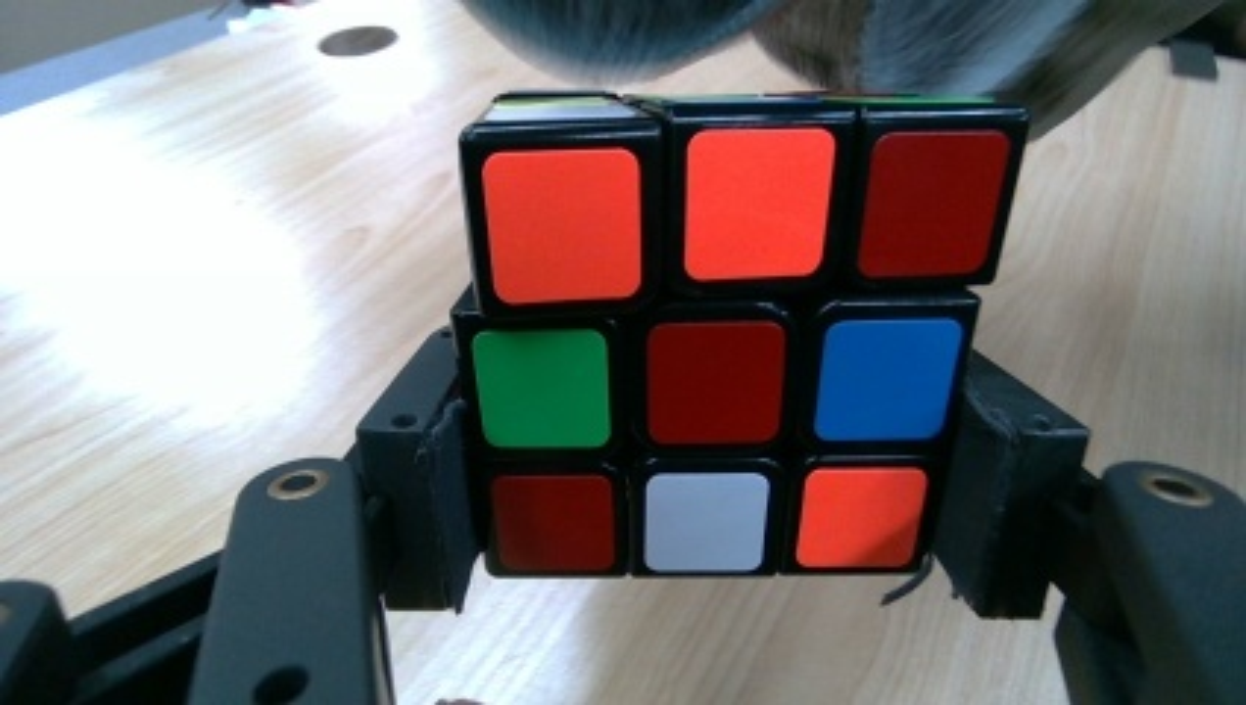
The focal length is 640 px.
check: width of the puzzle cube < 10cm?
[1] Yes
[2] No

1

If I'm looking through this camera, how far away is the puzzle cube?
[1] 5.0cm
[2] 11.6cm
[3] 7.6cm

3

